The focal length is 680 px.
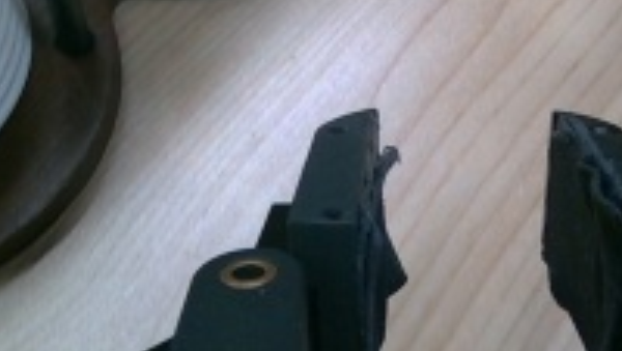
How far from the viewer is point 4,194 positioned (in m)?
0.145

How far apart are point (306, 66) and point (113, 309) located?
75mm

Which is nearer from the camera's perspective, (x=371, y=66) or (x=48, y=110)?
(x=48, y=110)

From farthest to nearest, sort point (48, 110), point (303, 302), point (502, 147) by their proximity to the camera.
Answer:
point (502, 147) > point (48, 110) > point (303, 302)

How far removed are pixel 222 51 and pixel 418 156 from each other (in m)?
0.057

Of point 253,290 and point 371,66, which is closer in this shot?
point 253,290

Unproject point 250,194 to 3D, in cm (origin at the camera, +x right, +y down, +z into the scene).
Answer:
(-1.4, 0.4, 16.2)

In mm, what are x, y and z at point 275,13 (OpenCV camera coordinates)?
(-9, -43, 182)

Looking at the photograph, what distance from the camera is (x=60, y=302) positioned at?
148mm

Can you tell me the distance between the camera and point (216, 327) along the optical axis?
0.219 feet

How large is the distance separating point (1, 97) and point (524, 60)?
13.0cm

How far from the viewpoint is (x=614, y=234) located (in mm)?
72

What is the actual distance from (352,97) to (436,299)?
0.183 ft

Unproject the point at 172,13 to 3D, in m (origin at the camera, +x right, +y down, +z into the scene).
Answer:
(-0.035, -0.042, 0.179)

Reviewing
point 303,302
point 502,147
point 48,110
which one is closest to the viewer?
point 303,302

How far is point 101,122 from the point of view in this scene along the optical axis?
155mm

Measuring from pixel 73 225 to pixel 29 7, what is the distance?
0.166 ft

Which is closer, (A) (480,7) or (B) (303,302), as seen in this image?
(B) (303,302)

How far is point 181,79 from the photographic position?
0.563ft

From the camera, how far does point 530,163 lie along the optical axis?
172mm

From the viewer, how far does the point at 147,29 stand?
0.176 meters

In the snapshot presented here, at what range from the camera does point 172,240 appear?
6.13 inches

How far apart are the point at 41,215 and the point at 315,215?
0.290 feet
